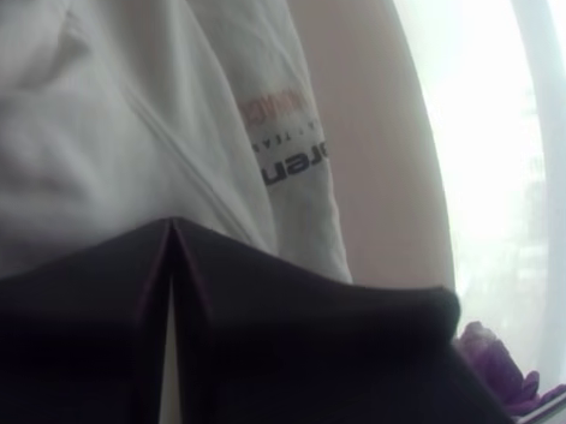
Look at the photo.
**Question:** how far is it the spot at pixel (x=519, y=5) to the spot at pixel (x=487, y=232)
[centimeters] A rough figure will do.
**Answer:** 33 centimeters

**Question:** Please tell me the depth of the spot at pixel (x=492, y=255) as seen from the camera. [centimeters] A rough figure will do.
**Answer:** 61 centimeters

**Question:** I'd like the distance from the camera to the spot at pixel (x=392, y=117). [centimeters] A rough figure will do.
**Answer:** 35 centimeters

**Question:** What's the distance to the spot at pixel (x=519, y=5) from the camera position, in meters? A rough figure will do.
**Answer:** 0.44 meters

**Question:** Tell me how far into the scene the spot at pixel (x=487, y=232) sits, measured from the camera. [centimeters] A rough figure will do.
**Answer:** 60 centimeters

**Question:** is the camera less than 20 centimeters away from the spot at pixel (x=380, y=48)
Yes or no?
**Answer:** no

